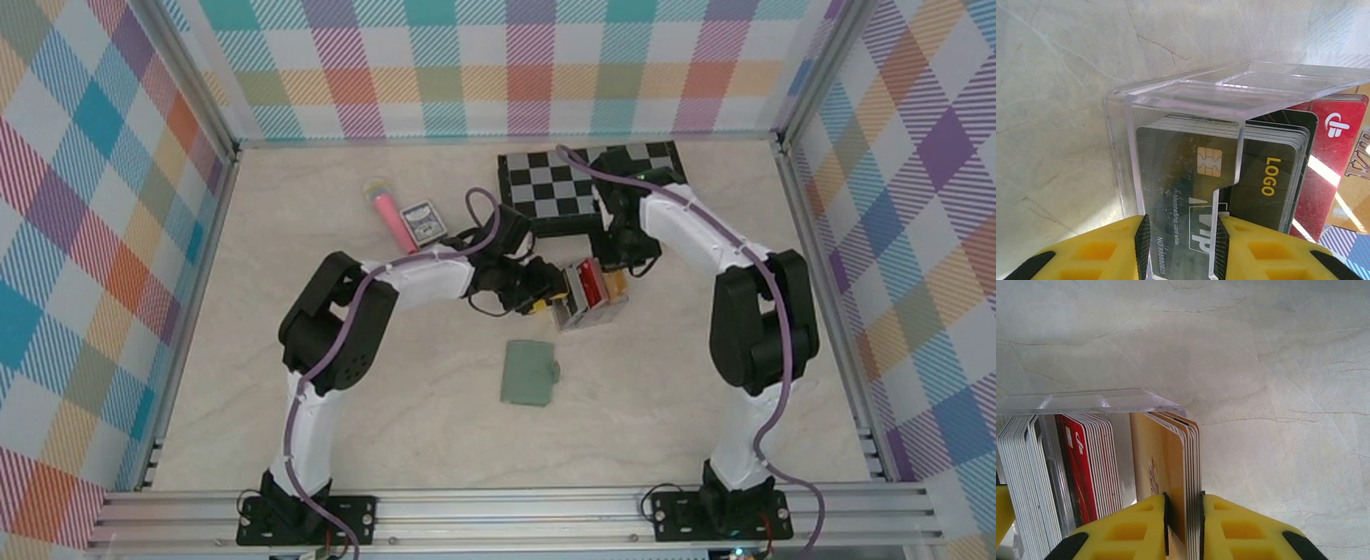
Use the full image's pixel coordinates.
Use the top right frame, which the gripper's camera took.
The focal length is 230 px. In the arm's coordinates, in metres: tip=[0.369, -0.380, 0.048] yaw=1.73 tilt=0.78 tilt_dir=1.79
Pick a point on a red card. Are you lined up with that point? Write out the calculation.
Red card: at (1338, 145)
Going straight down, the gripper lands at: (1181, 227)
Error right in the picture ~ 0.056 m
Error up in the picture ~ 0.029 m
Picture right, in the arm's axes = (cos(yaw), sin(yaw)) = (cos(1.73), sin(1.73)) = (-0.159, 0.987)
Picture up, in the arm's axes = (-sin(yaw), cos(yaw)) = (-0.987, -0.159)
Move = error right * picture right + error up * picture up = 0.056 * (-0.159, 0.987) + 0.029 * (-0.987, -0.159) = (-0.038, 0.051) m
Target = tip + move = (0.369, -0.380) + (-0.038, 0.051) = (0.331, -0.329) m
Length of the move = sqrt((-0.038)**2 + 0.051**2) = 0.064 m
Lined up (within 0.02 m)? 0.064 >= 0.02, so no
